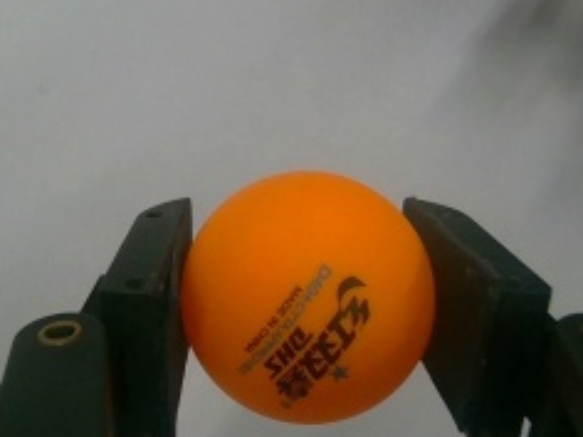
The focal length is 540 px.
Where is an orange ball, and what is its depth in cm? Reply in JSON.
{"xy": [310, 282], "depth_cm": 8.0}
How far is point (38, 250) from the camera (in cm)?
18.3
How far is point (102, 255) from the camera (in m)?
0.187
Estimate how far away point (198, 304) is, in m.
0.088
